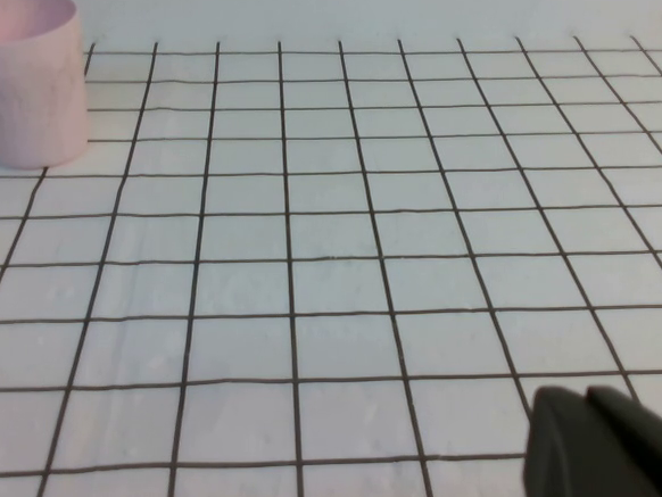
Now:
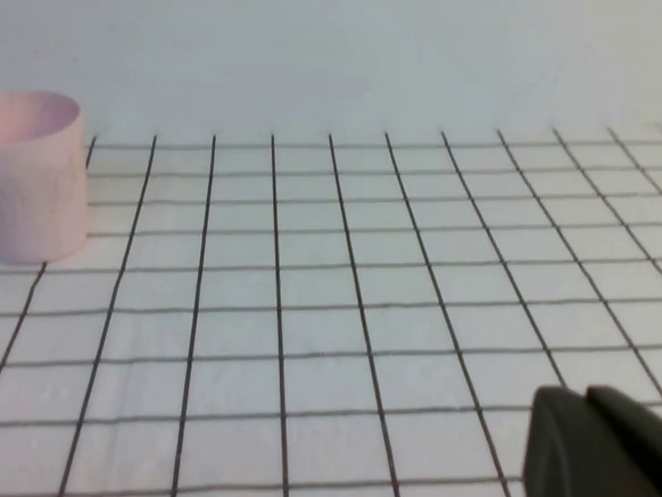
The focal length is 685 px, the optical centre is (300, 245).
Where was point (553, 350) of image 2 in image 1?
[570, 254]
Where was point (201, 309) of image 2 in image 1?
[207, 214]
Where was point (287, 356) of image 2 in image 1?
[296, 259]
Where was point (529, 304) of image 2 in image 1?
[546, 209]
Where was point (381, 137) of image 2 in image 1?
[394, 43]
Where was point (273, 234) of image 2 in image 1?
[281, 142]
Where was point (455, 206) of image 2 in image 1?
[471, 113]
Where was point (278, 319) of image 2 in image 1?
[286, 223]
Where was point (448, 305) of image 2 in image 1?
[462, 211]
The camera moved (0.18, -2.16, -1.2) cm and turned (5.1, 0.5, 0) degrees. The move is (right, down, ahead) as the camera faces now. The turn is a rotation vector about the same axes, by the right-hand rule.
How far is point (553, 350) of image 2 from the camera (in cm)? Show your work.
In image 1: (570, 254)
Lens distortion: small
Without the rotation = (570, 254) rotated by (-5.1, -0.5, 0) degrees = (564, 315)
Shift in y = 315 - 350 = -35 px
Pixels from centre = 315 - 245 = 70 px
Depth = (focal length * move down - pixels from centre * move ahead) / shift = (685 * (-2.16) - 70 * (-1.2)) / (-35) = (-1479.6 - (-84)) / (-35) = -1395.6 / (-35) = 39.9 cm
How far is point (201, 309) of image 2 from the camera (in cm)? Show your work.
In image 1: (207, 214)
Lens distortion: small
Without the rotation = (207, 214) rotated by (-5.1, -0.5, 0) degrees = (201, 275)
Shift in y = 275 - 309 = -34 px
Pixels from centre = 275 - 245 = 30 px
Depth = (focal length * move down - pixels from centre * move ahead) / shift = (685 * (-2.16) - 30 * (-1.2)) / (-34) = (-1479.6 - (-36)) / (-34) = -1443.6 / (-34) = 42.5 cm
